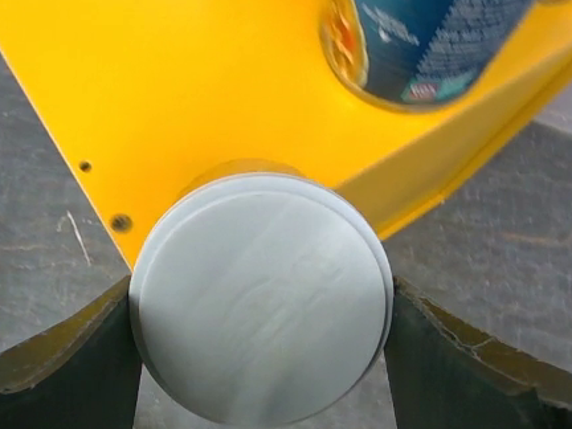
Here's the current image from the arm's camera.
Prompt: From the camera, how far is the blue can at (x=442, y=5)?
Response: 180 mm

Prompt: Width of the short white-lidded can at (x=261, y=297) please.
Response: 66 mm

Prompt: How much is the distance from the blue can at (x=442, y=5) to the short white-lidded can at (x=261, y=297)?
Response: 126 mm

